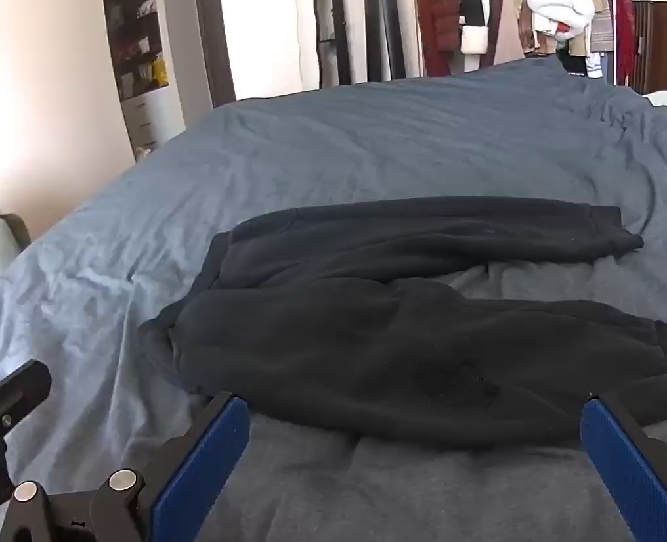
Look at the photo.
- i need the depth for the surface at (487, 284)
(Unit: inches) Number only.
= 15.7
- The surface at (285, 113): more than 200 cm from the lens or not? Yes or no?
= no
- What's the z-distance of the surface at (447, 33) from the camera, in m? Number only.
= 1.359
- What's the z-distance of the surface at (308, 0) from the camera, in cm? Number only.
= 163.1
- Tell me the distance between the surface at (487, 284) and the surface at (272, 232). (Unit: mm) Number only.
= 265
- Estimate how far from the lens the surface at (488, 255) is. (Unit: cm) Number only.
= 43.0
